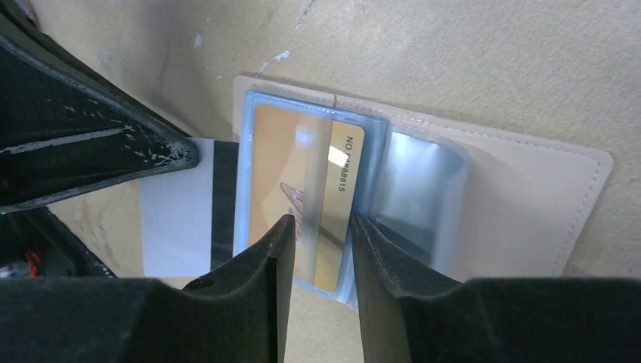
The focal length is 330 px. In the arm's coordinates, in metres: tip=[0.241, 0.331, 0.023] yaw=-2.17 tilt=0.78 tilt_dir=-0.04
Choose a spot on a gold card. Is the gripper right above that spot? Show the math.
Gold card: at (308, 147)
Spot straight below the gripper: (330, 215)
Error right in the picture ≈ -0.010 m
Error up in the picture ≈ 0.033 m
Picture right, in the arm's axes = (cos(yaw), sin(yaw)) = (cos(-2.17), sin(-2.17)) = (-0.564, -0.826)
Picture up, in the arm's axes = (-sin(yaw), cos(yaw)) = (0.826, -0.564)
Move = error right × picture right + error up × picture up = -0.010 × (-0.564, -0.826) + 0.033 × (0.826, -0.564) = (0.033, -0.010) m
New position = tip + move = (0.241, 0.331) + (0.033, -0.010) = (0.274, 0.321) m
Length of the move = √(0.033² + (-0.010)²) = 0.034 m
Lined up (within 0.02 m)? 0.034 ≥ 0.02, so no
